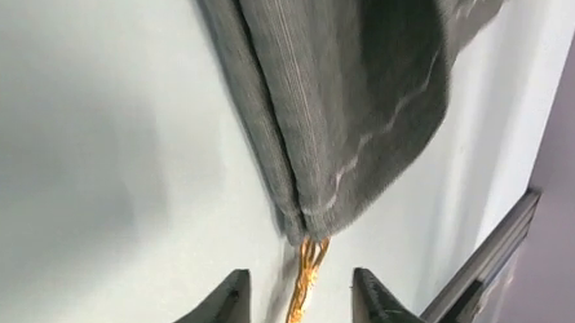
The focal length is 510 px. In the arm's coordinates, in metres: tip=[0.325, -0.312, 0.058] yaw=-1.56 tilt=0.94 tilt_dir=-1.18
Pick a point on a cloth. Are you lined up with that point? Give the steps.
Cloth: at (343, 9)
Going straight down, the gripper lands at: (193, 224)
Offset right in the image ~ 0.074 m
Offset up in the image ~ 0.058 m
Image right, in the arm's axes = (cos(yaw), sin(yaw)) = (cos(-1.56), sin(-1.56)) = (0.011, -1.000)
Image up, in the arm's axes = (-sin(yaw), cos(yaw)) = (1.000, 0.011)
Move = offset right * image right + offset up * image up = 0.074 * (0.011, -1.000) + 0.058 * (1.000, 0.011) = (0.059, -0.073) m
Goal = tip + move = (0.325, -0.312) + (0.059, -0.073) = (0.384, -0.385) m
Length of the move = sqrt(0.059**2 + (-0.073)**2) = 0.094 m
Lined up (within 0.02 m)? 0.094 >= 0.02, so no
